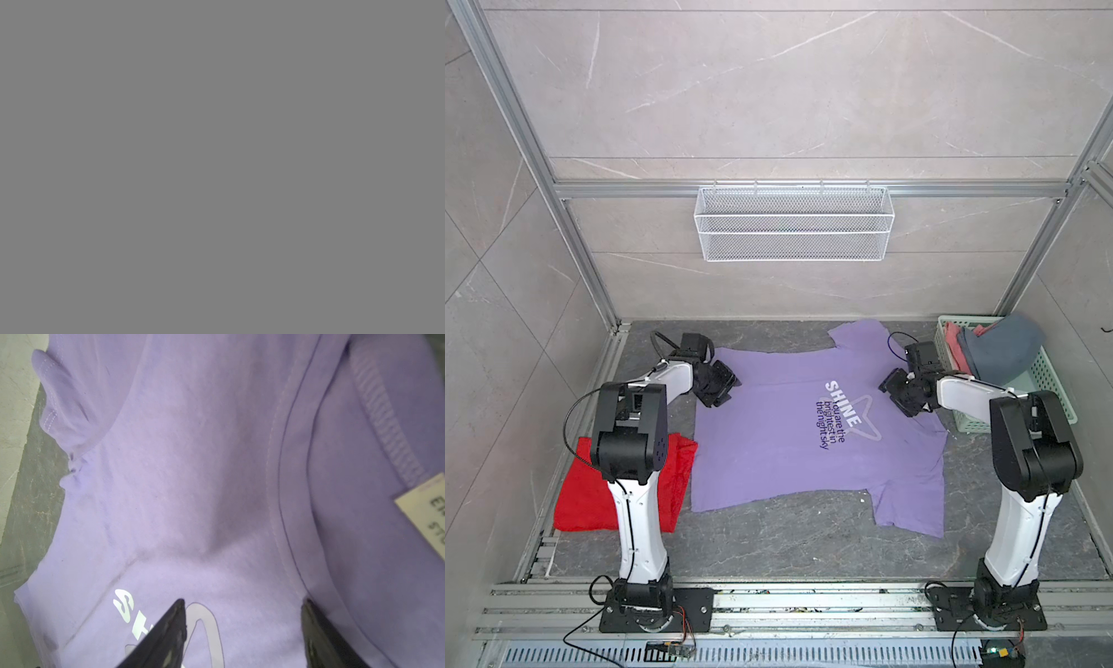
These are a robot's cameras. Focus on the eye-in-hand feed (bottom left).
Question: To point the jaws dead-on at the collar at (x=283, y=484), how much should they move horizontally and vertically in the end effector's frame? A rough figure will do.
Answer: right by 2 cm, up by 5 cm

